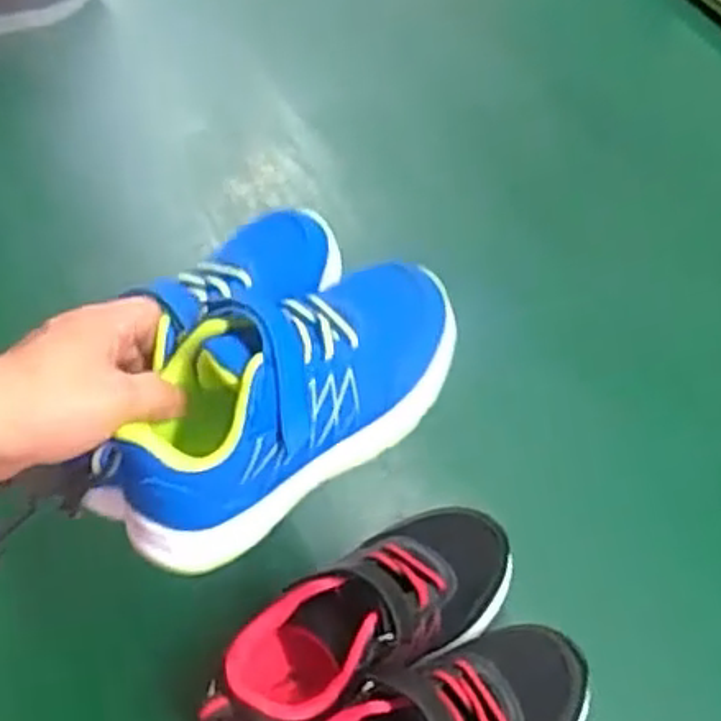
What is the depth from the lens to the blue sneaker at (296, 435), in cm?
46.1
